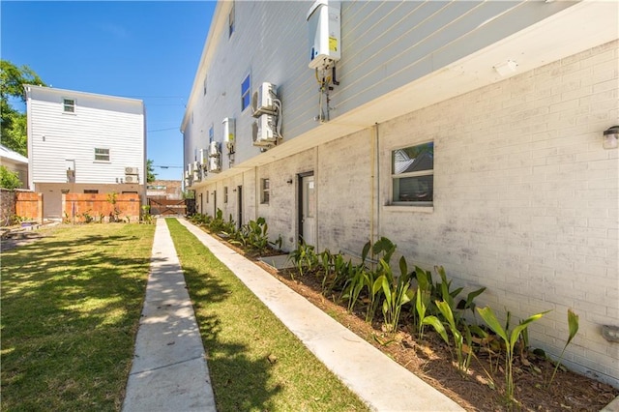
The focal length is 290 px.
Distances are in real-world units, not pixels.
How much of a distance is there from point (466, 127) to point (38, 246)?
1160 centimetres

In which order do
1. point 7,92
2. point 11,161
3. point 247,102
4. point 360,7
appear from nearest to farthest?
point 360,7, point 247,102, point 11,161, point 7,92

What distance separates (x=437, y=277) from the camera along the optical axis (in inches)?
151

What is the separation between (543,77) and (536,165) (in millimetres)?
841

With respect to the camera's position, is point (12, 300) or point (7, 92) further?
point (7, 92)

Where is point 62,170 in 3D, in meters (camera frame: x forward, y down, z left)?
(17.50, -2.16, 15.14)

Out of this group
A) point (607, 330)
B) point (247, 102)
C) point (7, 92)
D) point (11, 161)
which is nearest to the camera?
point (607, 330)

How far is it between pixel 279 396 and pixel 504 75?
3700 millimetres

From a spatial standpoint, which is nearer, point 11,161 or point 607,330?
point 607,330

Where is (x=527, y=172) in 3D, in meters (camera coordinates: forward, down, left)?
(2.87, -0.34, -2.19)

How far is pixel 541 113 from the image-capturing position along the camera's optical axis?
2758 mm

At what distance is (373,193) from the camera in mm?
4934

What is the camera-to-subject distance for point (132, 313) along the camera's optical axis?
3.89 meters

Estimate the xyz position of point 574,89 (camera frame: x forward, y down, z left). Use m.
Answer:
(2.55, -1.04, -2.36)

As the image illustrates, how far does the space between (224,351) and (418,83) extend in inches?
139

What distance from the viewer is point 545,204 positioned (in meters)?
2.75

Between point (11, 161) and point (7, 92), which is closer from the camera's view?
point (11, 161)

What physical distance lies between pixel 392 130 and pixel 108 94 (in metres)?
21.0

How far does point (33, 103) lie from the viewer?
16.8m

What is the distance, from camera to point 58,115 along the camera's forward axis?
17.6 meters

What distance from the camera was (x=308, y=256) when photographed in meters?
6.02

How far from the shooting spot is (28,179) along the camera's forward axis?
1784cm

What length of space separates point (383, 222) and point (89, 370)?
13.3ft
